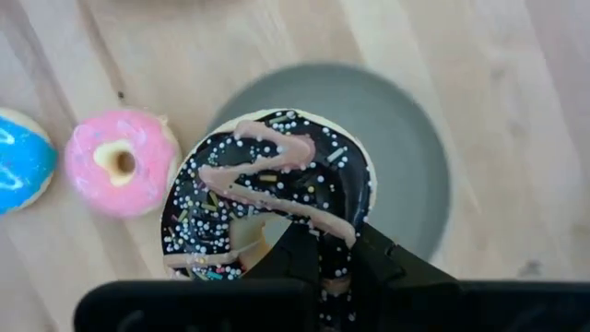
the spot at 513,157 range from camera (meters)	0.25
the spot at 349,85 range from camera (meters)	0.24
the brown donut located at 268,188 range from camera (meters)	0.09
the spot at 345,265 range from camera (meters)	0.08
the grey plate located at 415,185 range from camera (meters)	0.25
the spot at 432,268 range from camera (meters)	0.06
